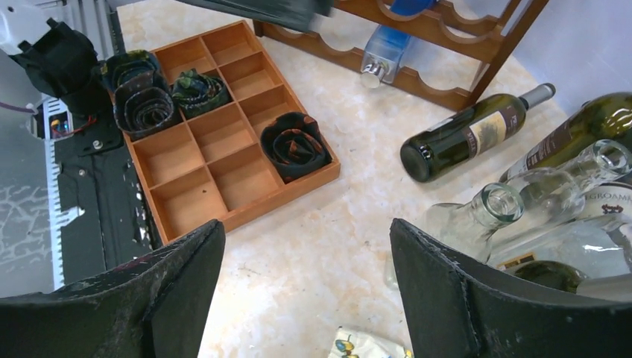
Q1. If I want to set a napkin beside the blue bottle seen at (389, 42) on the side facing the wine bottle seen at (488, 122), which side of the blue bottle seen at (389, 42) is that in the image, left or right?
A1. right

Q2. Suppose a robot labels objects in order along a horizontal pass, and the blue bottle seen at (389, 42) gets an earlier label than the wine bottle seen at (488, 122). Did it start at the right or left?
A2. left

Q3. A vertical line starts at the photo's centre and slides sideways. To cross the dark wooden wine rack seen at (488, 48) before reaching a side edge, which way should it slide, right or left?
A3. right

